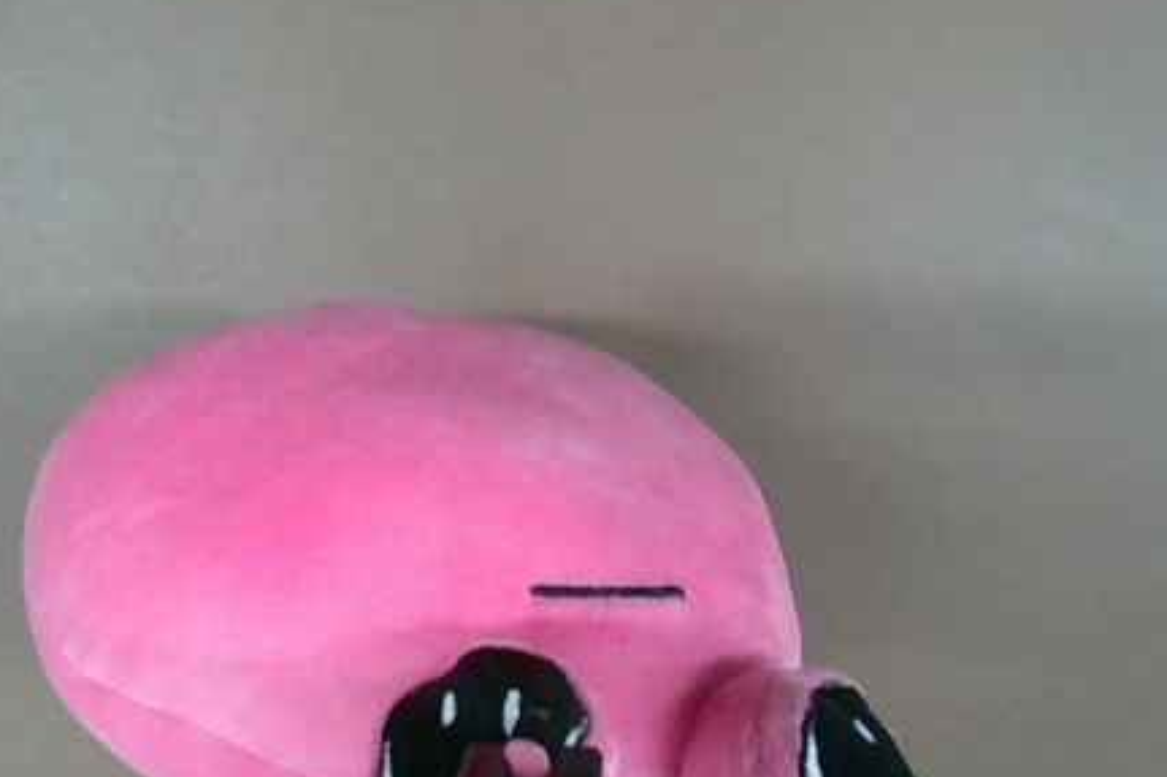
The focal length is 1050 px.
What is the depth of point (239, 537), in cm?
19.9
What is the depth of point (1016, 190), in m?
0.390
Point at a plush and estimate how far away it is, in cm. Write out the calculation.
Position in the image: (345, 545)
Edge pixels: (24, 537), (799, 647)
Apparent size = √((799 - 24)² + (647 - 537)²) = 783 px
True size ≈ 16.0 cm
Distance from the camera = focal length × true size / apparent size = 1050 × 16.0 / 783 = 21.5 cm
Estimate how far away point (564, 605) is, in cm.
19.3
